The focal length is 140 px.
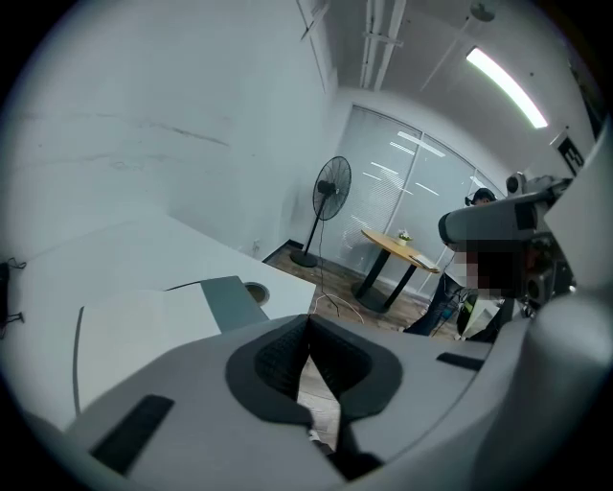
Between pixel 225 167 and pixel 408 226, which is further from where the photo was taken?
pixel 408 226

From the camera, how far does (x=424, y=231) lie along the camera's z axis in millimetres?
1910

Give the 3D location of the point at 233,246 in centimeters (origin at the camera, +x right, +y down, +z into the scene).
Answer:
(-52.4, 1.6, 95.2)

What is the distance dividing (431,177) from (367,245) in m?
1.460

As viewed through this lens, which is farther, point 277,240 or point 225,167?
point 277,240

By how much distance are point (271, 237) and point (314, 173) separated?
116.4cm

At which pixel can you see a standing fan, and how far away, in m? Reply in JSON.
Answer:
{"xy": [329, 197], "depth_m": 1.758}

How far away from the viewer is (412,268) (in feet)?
4.699

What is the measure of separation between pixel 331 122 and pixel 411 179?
4.685 feet

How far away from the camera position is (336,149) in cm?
185.8

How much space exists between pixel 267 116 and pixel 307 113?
0.737 m

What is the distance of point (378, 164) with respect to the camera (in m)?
1.812

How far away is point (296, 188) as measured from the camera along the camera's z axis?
5.854ft

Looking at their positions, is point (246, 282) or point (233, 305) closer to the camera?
point (233, 305)

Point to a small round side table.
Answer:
(403, 252)

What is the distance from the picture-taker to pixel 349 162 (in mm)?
1890

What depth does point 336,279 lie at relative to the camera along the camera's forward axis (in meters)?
1.952

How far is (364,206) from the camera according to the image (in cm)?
204.2

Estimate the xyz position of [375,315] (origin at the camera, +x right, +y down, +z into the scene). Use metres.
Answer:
(0.791, 0.829, 1.495)
